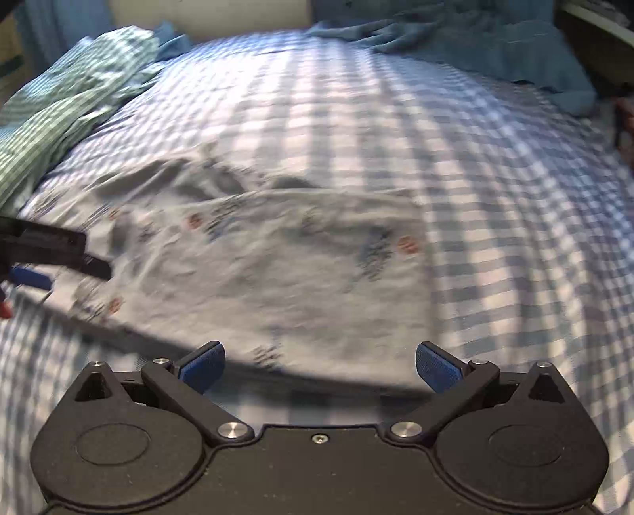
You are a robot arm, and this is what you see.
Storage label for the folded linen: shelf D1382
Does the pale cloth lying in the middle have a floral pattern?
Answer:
Yes, it does
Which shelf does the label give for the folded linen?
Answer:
The label says the folded linen goes on shelf D1382.
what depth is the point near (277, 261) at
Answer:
23.0 cm
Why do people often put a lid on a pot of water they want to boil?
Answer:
The lid traps heat so the water boils sooner.
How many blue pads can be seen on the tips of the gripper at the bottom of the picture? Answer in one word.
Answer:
Two
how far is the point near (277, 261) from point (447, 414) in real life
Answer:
18.6 cm
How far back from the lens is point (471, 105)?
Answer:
42.4 cm
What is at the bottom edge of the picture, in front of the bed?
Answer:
A black gripper
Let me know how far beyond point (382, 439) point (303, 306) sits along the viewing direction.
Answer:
16.2 cm
